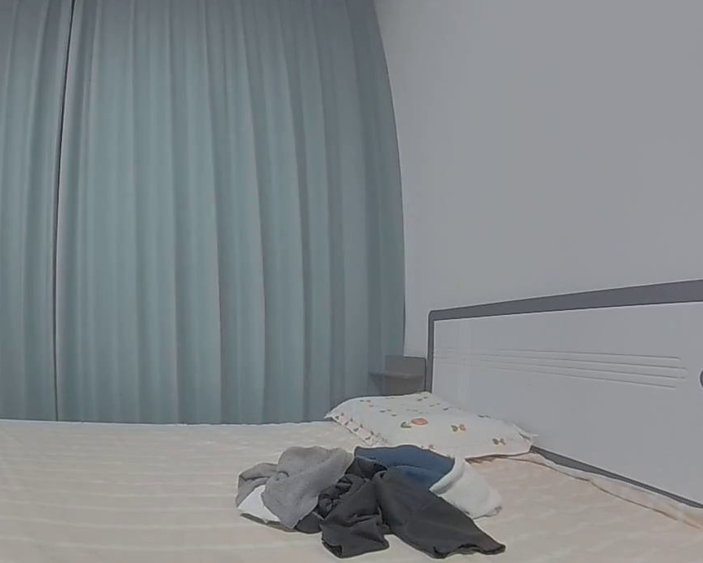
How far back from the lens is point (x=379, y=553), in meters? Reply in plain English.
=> Roughly 0.59 metres.
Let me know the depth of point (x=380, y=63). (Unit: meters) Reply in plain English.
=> The depth is 2.39 metres.
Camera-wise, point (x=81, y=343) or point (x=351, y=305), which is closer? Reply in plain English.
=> The nearer one is point (x=81, y=343).
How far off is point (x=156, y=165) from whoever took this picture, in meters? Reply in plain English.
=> 1.89 metres or so.
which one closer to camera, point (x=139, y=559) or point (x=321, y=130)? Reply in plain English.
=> Point (x=139, y=559) is closer to the camera.
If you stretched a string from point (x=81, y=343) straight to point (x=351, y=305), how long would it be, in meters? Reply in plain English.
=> Roughly 1.31 metres in a straight line.
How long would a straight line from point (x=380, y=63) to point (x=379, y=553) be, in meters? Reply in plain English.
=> Roughly 2.42 metres in a straight line.
